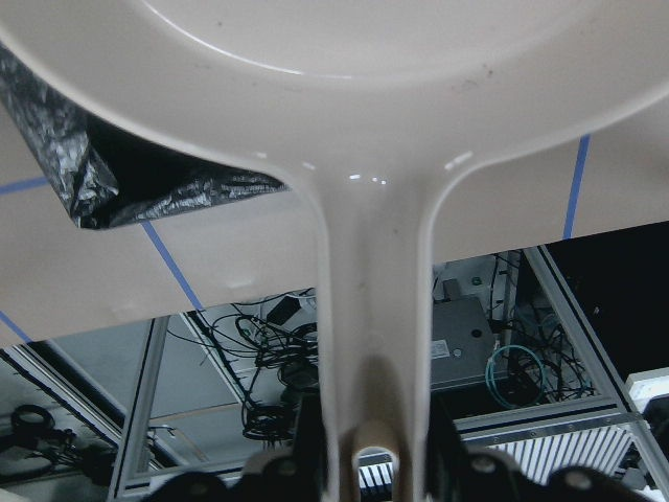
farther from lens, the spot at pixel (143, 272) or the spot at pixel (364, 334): the spot at pixel (143, 272)
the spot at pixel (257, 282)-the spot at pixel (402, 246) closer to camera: the spot at pixel (402, 246)
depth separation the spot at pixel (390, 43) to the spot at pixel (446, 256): 0.440 metres
